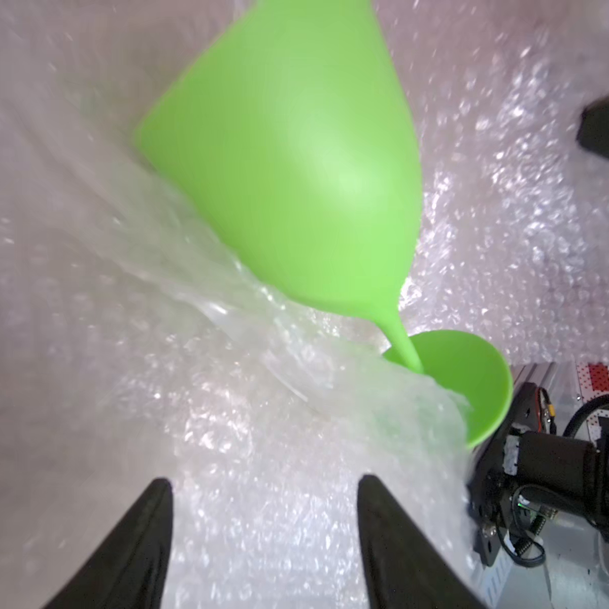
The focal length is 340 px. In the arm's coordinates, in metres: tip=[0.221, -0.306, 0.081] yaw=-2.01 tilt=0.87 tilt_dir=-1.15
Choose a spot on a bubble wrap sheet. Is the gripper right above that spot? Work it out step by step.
Bubble wrap sheet: at (5, 369)
Where the gripper would land: (176, 449)
Error right in the picture ≈ -0.060 m
Error up in the picture ≈ 0.033 m
Picture right, in the arm's axes = (cos(yaw), sin(yaw)) = (cos(-2.01), sin(-2.01)) = (-0.425, -0.905)
Picture up, in the arm's axes = (-sin(yaw), cos(yaw)) = (0.905, -0.425)
Move = error right × picture right + error up × picture up = -0.060 × (-0.425, -0.905) + 0.033 × (0.905, -0.425) = (0.055, 0.040) m
Goal = tip + move = (0.221, -0.306) + (0.055, 0.040) = (0.276, -0.266) m
Length of the move = √(0.055² + 0.040²) = 0.068 m
Lined up (within 0.02 m)? 0.068 ≥ 0.02, so no
